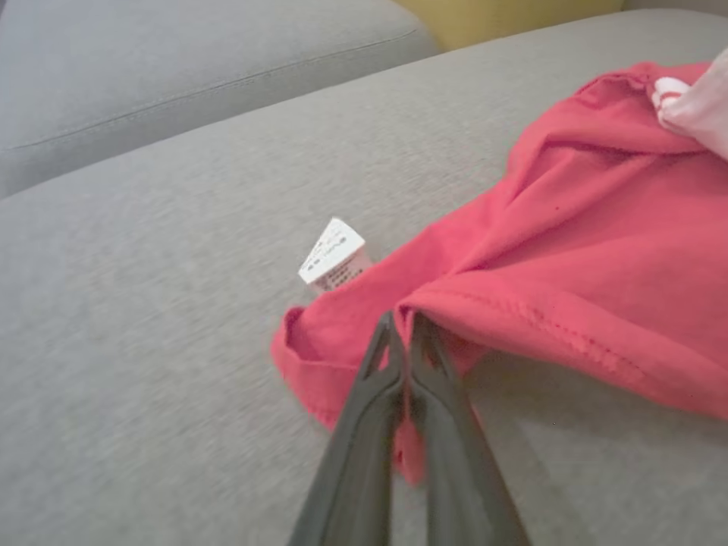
The distance from the camera to point (727,408) is 9.2 cm.
A straight line from point (727,408) to point (31,36) would be 75.9 cm long.
Along the optical axis, point (585,154) is offset behind point (497,308) by 4.7 cm.
Point (139,166) is at a depth of 24.7 cm.
Relative to the camera, point (509,51) sits at a depth of 32.2 cm.
